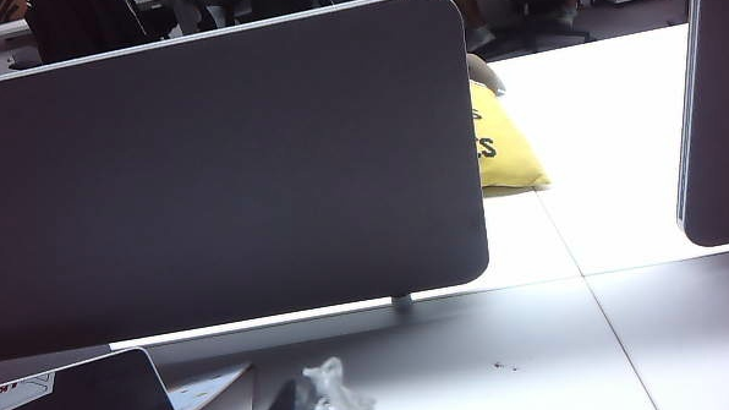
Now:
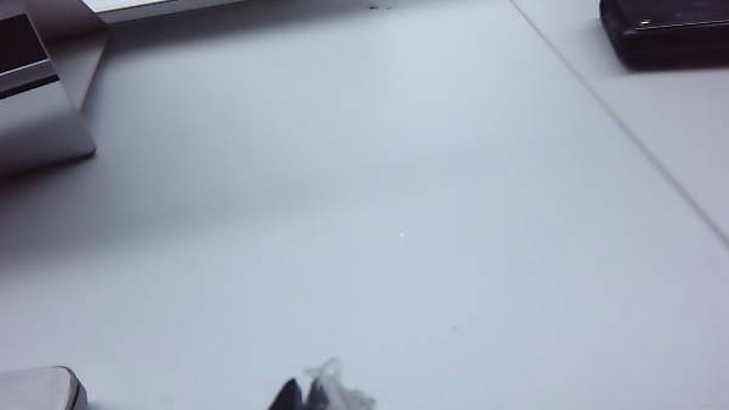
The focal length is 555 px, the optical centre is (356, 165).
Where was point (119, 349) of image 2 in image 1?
out of view
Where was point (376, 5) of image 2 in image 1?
[501, 362]
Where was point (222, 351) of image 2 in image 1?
out of view
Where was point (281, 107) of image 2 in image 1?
out of view
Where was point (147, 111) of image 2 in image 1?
out of view
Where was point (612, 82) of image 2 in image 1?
out of view
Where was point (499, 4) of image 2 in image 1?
[626, 380]
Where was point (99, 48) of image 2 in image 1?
[250, 394]
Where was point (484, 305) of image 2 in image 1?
out of view
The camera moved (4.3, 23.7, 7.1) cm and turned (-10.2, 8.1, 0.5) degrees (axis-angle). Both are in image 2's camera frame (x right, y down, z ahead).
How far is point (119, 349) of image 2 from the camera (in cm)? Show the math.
In image 1: out of view, so can't triangulate
Estimated depth ≈ 25.6 cm
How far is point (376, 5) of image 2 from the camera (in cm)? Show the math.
In image 1: (501, 362)
Lens distortion: small
Corrected for the turn = (501, 362) rotated by (10.2, -8.1, -0.5) degrees = (416, 252)
Disparity in y = 252 − 5 = 247 px
Pixels from centre = 252 − 165 = 87 px
Depth = (focal length × move down − pixels from centre × move ahead) ÷ disparity = (555 × 23.7 − 87 × 7.1) ÷ 247 = (13153.5 − 617.7) ÷ 247 = 12535.8 ÷ 247 = 50.8 cm
